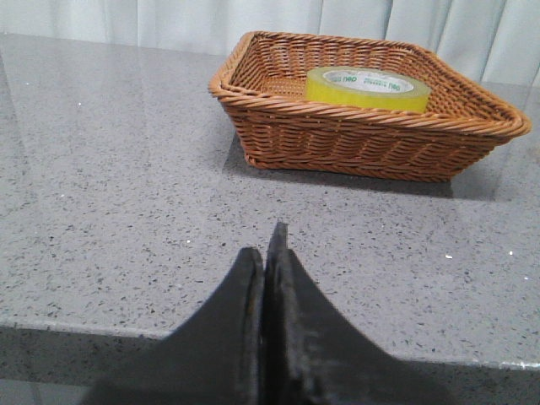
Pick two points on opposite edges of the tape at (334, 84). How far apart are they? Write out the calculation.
Physical size ≈ 10.3 cm
Edges: (306, 81), (428, 94)
Size in pixels = sqrt((428 - 306)^2 + (94 - 81)^2) = 123 px
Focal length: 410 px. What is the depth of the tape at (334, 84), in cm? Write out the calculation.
Depth = focal length * physical size / size in pixels = 410 * 10.3 / 123 = 34.3 cm
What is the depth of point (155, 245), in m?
0.240
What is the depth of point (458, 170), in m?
0.335
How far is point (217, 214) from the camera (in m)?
0.273
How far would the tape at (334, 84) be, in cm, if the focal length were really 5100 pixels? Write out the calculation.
Depth = focal length * physical size / size in pixels = 5100 * 10.3 / 123 = 427.1 cm
